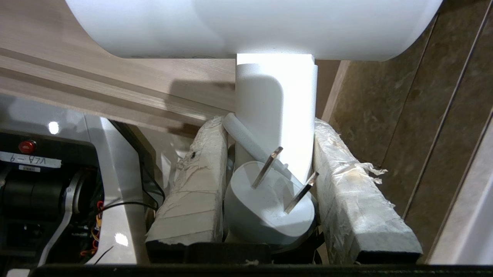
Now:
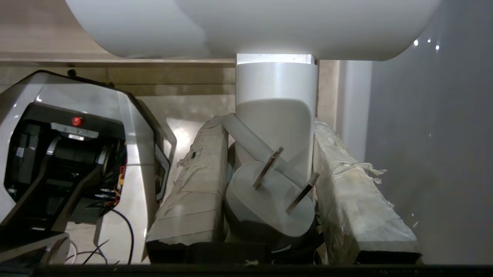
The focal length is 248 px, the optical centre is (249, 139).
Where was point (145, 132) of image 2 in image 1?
[127, 157]
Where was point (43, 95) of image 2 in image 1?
out of view
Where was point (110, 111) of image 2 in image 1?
[75, 130]
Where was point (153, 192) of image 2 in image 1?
[142, 230]
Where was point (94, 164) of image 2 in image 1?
[61, 200]
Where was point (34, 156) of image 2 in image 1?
out of view
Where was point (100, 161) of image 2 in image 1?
[69, 196]
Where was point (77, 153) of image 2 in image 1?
[36, 188]
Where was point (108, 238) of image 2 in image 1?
out of view
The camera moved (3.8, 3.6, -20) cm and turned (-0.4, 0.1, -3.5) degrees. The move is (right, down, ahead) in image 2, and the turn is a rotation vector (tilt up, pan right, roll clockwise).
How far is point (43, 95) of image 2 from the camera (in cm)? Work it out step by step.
Same point in image 1: out of view, so can't triangulate
Depth by eye ≈ 67.1 cm
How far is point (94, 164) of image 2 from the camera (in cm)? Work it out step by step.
Same point in image 1: (61, 200)
Lens distortion: small
Without the rotation = (61, 200) rotated by (0.4, -0.1, 3.5) degrees = (57, 187)
Disparity in x = 57 - 94 = -37 px
Pixels from centre = 57 - 249 = -192 px
Depth = (focal length · move right - pixels from centre · move ahead) / disparity = (248 · 3.8 - (-192) · (-20)) / (-37) = (942.4 - 3840) / (-37) = -2897.6 / (-37) = 78.3 cm
